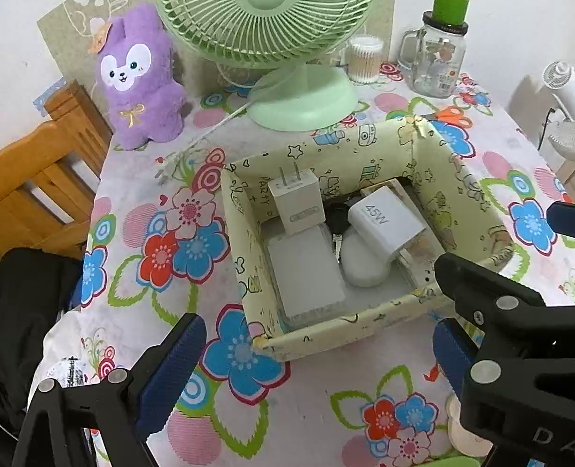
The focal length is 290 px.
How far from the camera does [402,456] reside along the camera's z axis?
0.181 meters

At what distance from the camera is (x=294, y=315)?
0.225 m

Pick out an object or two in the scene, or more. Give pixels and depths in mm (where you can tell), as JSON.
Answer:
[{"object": "white oval case", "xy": [364, 267], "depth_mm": 249}, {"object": "flat white pack", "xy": [305, 269], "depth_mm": 241}, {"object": "black key", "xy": [338, 218], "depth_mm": 297}, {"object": "pronged white charger", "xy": [298, 204], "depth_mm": 239}, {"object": "wooden chair", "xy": [25, 190]}, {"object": "cream fabric box", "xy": [352, 325], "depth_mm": 158}]

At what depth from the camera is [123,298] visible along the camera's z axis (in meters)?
0.293

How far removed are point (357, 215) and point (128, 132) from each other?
1.207ft

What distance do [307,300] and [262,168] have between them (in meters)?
0.115

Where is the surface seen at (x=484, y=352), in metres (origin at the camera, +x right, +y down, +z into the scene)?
(0.051, 0.031, 0.057)

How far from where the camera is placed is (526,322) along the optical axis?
5.4 centimetres

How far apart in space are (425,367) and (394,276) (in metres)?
0.092

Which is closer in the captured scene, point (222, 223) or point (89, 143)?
point (222, 223)

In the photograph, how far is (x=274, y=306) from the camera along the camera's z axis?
21.4 cm

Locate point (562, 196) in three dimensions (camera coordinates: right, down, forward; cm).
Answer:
(40.4, -5.8, 27.7)

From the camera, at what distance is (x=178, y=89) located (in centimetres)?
37.4

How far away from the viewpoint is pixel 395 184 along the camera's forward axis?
285 millimetres

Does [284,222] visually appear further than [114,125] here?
No

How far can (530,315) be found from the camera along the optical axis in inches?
2.18

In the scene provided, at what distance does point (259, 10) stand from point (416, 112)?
0.952 feet

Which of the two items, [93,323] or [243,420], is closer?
[243,420]
